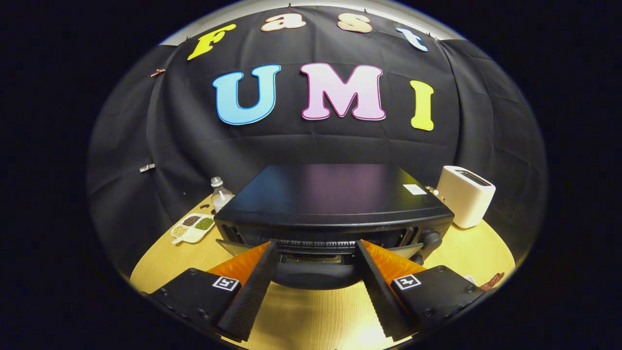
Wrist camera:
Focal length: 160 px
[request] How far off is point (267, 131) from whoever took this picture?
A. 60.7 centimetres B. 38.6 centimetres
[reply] A
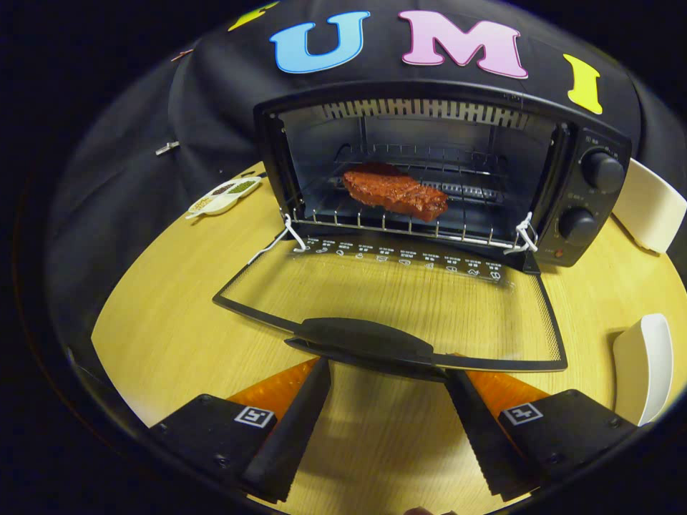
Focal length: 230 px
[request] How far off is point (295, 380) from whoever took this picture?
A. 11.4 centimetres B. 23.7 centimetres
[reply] A
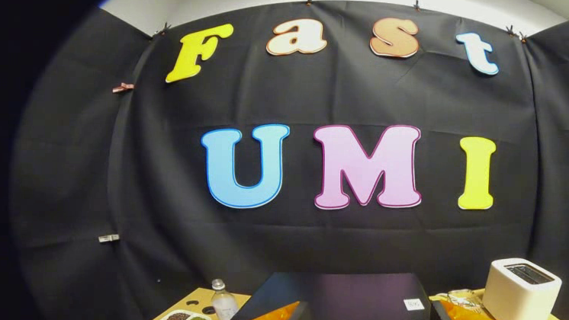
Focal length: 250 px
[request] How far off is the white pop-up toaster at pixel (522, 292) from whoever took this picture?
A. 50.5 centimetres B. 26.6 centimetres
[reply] B
